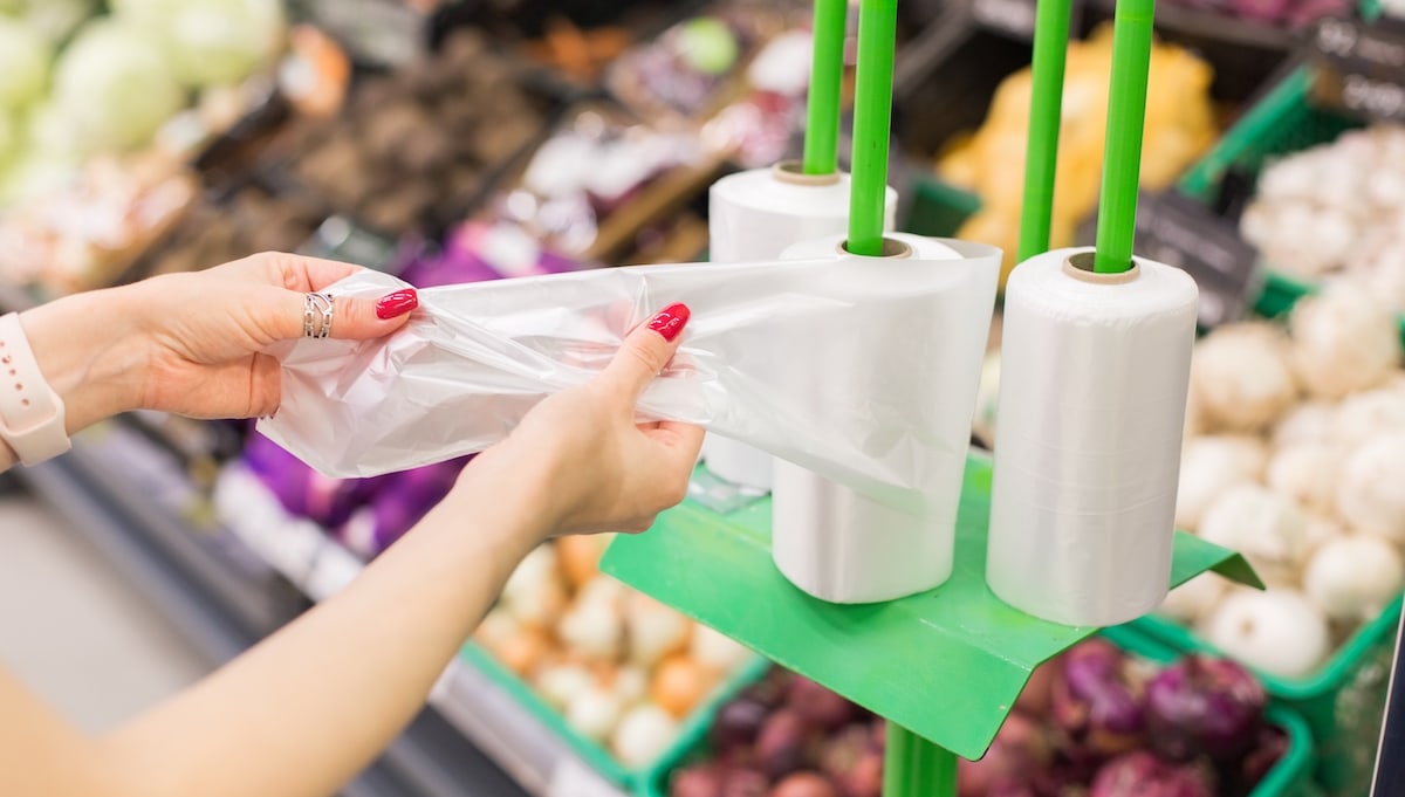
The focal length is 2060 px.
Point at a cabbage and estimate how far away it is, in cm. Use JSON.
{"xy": [115, 86], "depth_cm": 329.2}
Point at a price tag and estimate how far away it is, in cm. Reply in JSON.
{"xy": [1196, 253], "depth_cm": 204.2}
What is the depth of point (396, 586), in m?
1.29
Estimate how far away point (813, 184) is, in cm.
148.4
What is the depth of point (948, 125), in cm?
256.9
